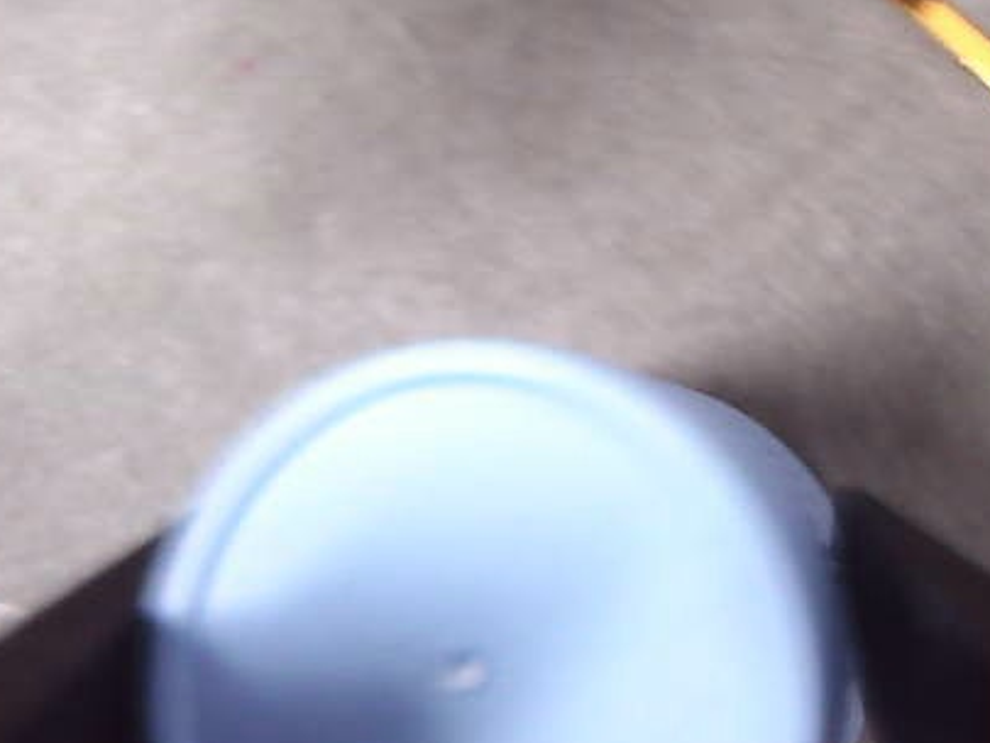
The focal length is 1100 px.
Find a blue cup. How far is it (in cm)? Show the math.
Location: (499, 600)
Endpoints: (145, 600), (837, 600)
Span in pixels = 837 - 145 = 692 px
Actual span: about 6.0 cm
Distance = focal length * actual span / span in pixels = 1100 * 6.0 / 692 = 9.5 cm
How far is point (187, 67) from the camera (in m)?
0.24
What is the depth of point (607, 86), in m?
0.21
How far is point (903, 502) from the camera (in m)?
0.18
